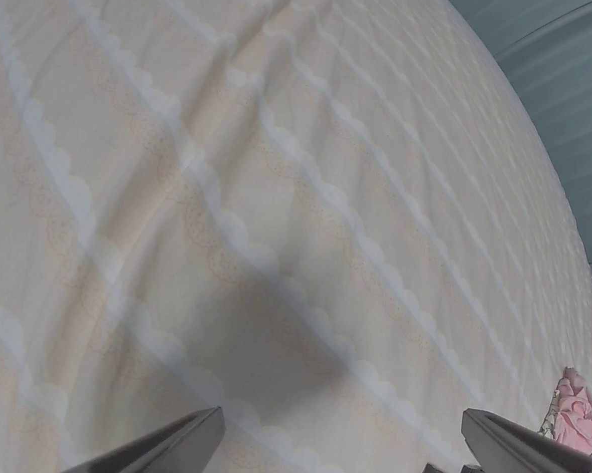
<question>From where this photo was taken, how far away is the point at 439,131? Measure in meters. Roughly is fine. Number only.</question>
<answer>0.31</answer>
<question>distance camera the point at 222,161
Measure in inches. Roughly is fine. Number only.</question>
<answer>7</answer>
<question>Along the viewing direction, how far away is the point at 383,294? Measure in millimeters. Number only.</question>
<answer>197</answer>
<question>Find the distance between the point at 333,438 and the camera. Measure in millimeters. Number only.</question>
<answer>146</answer>
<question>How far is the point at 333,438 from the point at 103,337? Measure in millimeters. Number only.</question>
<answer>157</answer>
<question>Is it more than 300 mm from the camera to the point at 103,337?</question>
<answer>no</answer>
